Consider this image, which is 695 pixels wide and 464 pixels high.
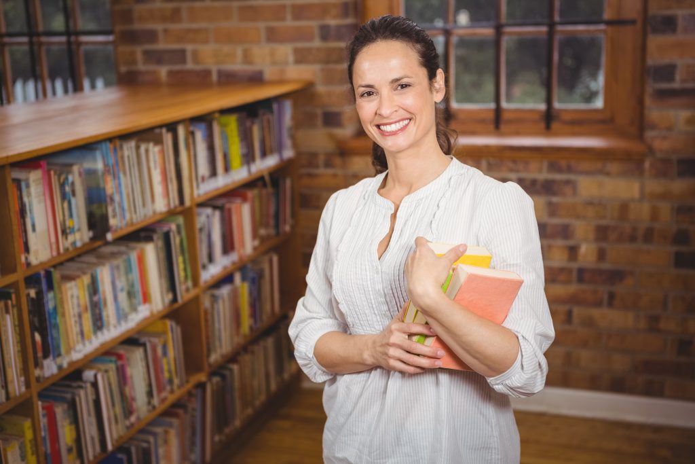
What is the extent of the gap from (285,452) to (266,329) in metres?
0.59

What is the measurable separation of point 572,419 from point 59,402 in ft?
7.07

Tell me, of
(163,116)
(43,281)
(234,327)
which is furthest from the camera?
(234,327)

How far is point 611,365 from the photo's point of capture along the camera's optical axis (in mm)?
3236

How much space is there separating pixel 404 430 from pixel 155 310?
1.25 metres

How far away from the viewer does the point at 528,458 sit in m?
2.96

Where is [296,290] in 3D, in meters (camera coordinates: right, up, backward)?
(-0.23, -0.27, -3.50)

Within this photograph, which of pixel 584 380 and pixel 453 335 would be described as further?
pixel 584 380

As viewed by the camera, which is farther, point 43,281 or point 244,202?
point 244,202

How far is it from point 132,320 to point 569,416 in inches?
77.4

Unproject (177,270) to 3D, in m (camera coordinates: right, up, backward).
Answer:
(-0.58, -0.13, -2.58)

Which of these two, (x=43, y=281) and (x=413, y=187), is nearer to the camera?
(x=413, y=187)

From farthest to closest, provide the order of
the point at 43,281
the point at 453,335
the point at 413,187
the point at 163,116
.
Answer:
1. the point at 163,116
2. the point at 43,281
3. the point at 413,187
4. the point at 453,335

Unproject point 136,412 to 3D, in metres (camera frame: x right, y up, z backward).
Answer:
(-0.68, -0.58, -2.43)

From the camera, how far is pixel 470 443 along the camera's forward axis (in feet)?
4.92

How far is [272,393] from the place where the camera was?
335 centimetres

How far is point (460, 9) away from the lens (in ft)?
10.5

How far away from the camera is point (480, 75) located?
3277mm

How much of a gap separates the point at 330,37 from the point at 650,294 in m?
1.72

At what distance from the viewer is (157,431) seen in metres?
2.58

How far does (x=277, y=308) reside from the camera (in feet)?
11.1

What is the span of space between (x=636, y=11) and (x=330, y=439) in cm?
223

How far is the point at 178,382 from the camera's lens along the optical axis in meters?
2.66
